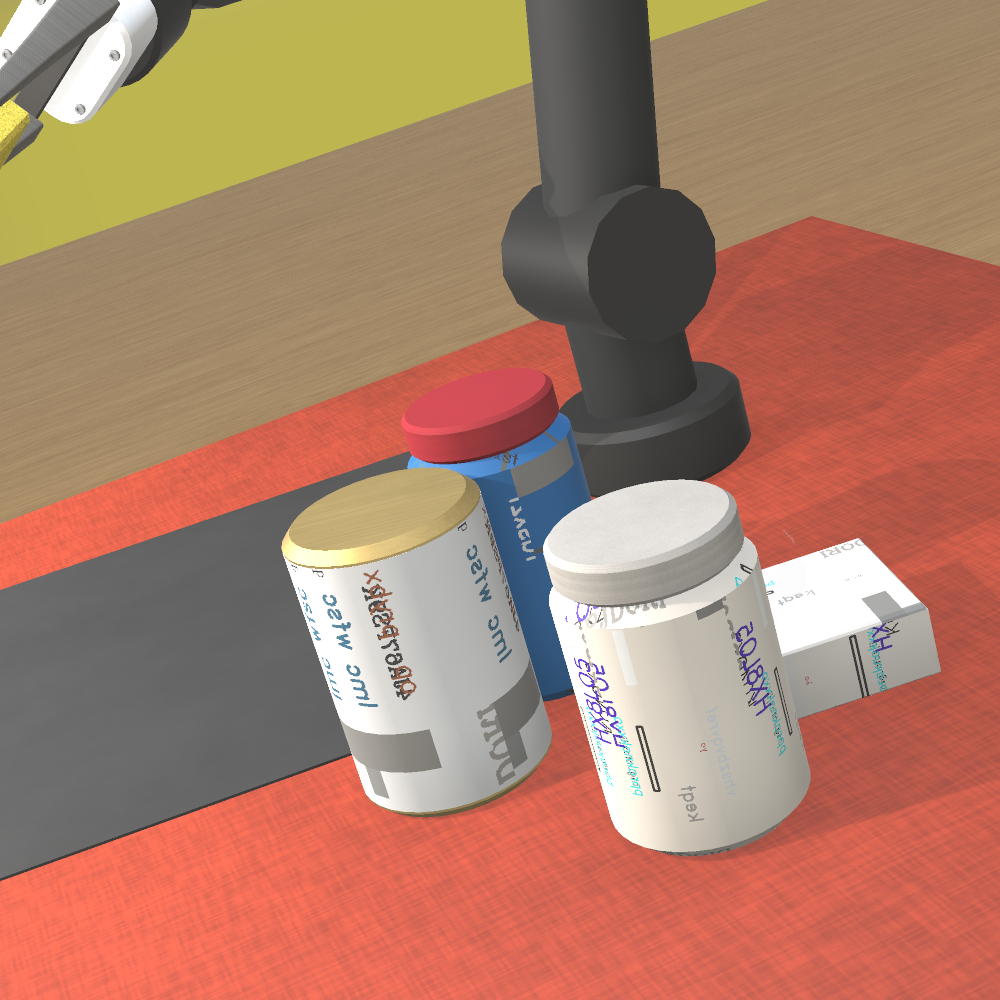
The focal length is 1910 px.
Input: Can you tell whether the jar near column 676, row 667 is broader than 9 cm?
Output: Nope
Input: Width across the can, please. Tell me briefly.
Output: That'd be about 7.2 cm.
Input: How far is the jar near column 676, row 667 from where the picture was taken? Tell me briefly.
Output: Close to 59.3 cm.
